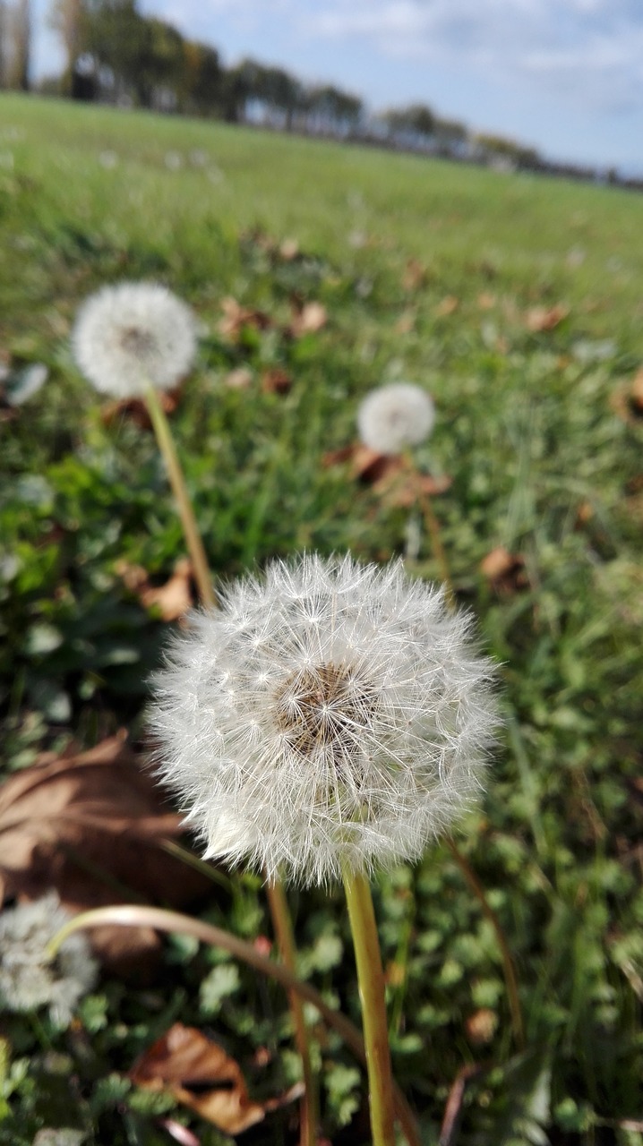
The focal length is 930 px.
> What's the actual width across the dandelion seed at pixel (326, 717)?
~4 cm
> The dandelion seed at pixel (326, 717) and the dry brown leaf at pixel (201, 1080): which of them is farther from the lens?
the dry brown leaf
